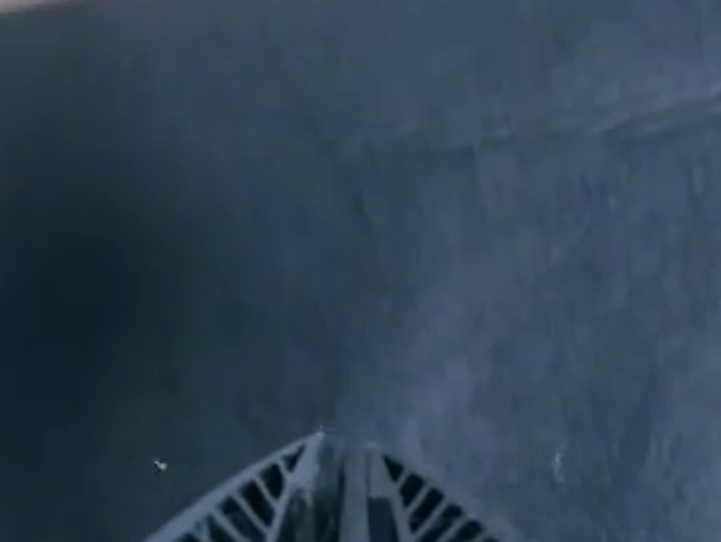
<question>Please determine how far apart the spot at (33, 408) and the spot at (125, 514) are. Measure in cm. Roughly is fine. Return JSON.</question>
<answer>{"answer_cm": 5}</answer>
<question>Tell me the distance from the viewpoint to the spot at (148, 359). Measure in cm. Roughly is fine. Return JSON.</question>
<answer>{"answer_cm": 31}</answer>
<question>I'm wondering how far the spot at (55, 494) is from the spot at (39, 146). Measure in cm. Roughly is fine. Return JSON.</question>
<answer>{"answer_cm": 12}</answer>
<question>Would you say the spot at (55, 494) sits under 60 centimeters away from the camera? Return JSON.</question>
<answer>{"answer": true}</answer>
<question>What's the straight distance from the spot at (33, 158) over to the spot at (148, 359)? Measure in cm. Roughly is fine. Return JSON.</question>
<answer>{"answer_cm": 9}</answer>
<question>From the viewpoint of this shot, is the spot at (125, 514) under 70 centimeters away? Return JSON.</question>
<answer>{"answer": true}</answer>
